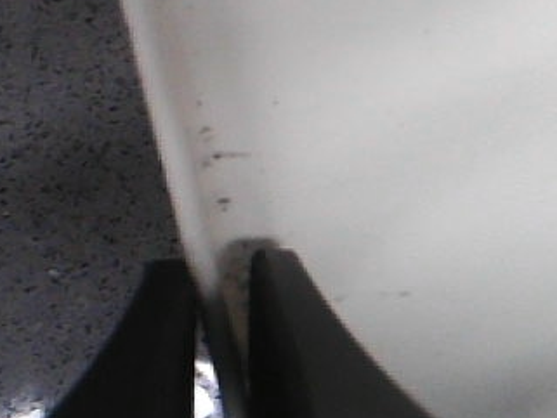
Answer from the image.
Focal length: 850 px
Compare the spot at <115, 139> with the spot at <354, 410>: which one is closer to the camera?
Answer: the spot at <354, 410>
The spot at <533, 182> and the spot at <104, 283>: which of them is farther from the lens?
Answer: the spot at <104, 283>
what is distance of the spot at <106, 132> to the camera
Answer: 10.4 in
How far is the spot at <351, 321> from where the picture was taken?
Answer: 5.4 in
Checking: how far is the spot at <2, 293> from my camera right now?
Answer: 10.1 in
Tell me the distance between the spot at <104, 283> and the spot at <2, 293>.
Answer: 1.2 in
